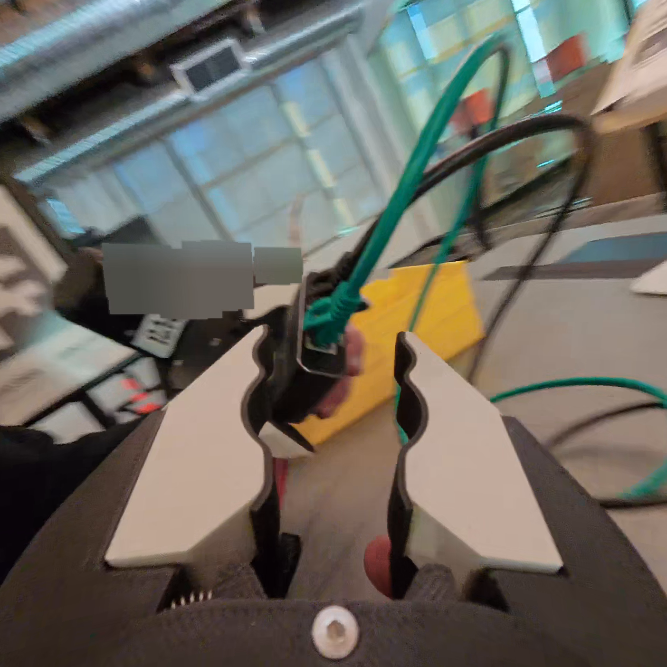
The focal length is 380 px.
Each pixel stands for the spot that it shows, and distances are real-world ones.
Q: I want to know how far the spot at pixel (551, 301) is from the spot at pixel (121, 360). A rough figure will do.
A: Looks like 61 centimetres.
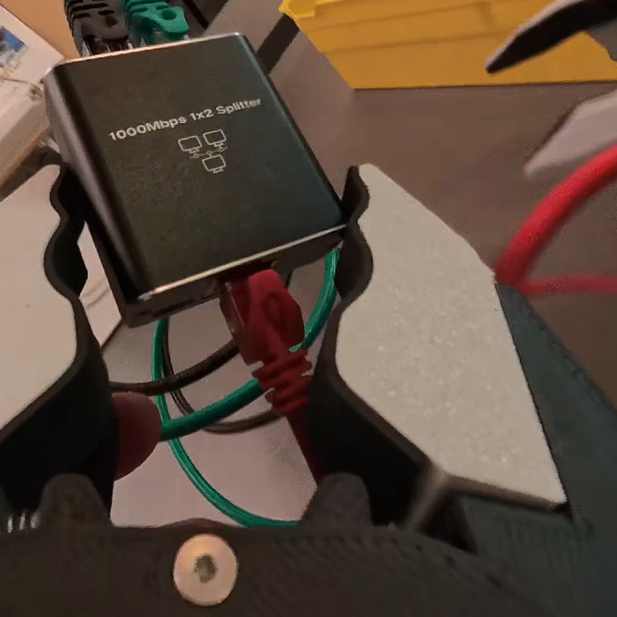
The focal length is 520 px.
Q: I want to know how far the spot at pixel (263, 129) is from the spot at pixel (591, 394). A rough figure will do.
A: Looks like 8 centimetres.
